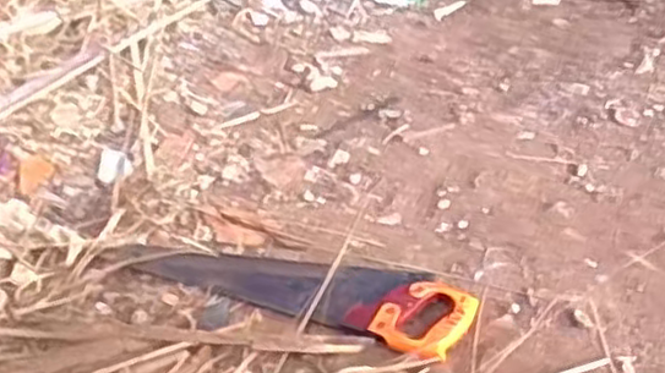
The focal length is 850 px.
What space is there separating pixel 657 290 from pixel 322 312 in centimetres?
45.1

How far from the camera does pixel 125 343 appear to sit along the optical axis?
108.8 centimetres

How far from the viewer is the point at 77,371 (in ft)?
3.485

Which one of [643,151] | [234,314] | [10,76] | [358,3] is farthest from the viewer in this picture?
[358,3]

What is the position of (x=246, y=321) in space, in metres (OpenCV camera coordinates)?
(-0.107, 0.171, 1.089)

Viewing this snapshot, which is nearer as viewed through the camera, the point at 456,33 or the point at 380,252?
the point at 380,252

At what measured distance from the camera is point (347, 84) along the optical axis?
1588mm

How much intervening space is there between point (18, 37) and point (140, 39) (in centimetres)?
21.3

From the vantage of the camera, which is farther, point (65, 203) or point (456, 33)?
point (456, 33)

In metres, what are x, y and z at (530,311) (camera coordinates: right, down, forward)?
(0.261, 0.164, 1.093)

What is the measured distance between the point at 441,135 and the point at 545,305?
16.17 inches

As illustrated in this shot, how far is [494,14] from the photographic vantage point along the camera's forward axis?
1.703 m

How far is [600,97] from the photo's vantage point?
146.2 cm

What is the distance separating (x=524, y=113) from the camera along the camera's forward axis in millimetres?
1433

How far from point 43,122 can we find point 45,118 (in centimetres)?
1.5

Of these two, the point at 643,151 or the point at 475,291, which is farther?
the point at 643,151

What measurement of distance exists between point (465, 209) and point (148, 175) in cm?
50.1

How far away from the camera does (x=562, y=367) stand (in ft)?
3.344

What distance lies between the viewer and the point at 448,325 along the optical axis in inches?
41.78

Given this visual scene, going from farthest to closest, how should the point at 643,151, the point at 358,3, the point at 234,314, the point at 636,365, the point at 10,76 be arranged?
the point at 358,3, the point at 10,76, the point at 643,151, the point at 234,314, the point at 636,365

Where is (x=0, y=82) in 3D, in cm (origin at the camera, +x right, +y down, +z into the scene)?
(-56.4, -17.5, 156.4)

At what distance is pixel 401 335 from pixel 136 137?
0.618m

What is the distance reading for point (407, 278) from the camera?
1159 mm
